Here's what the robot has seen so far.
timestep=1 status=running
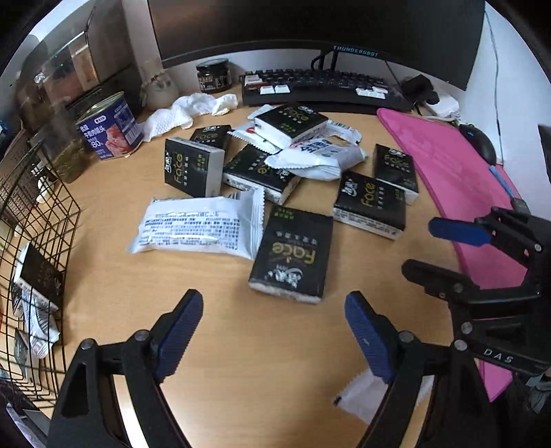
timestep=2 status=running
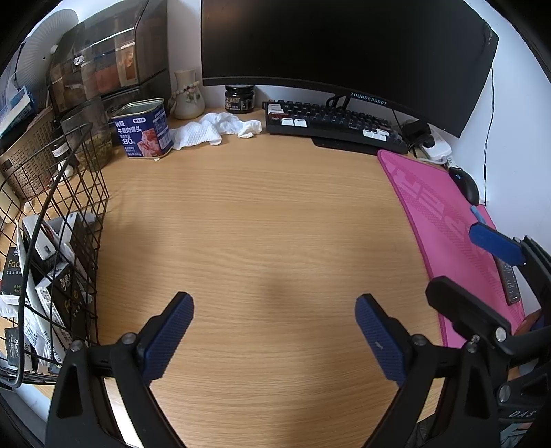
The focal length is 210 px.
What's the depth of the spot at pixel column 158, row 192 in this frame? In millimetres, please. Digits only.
248
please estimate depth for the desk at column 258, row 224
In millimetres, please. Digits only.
233
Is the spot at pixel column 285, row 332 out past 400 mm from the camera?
No.
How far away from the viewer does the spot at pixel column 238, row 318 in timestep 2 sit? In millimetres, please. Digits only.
172
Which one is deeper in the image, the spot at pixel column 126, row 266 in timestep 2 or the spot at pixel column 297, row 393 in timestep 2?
spot at pixel column 126, row 266 in timestep 2
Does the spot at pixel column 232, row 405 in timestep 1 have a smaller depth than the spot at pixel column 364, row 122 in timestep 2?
Yes.
